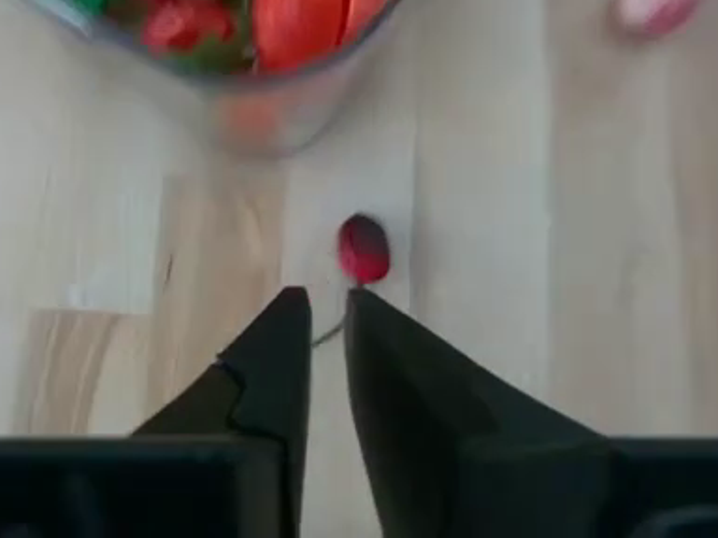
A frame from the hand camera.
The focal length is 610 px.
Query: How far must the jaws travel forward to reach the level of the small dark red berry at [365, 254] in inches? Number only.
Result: 3.1
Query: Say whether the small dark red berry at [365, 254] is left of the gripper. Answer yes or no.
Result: No.
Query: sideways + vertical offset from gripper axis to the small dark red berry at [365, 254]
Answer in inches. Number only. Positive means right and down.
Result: [0.8, 1.0]
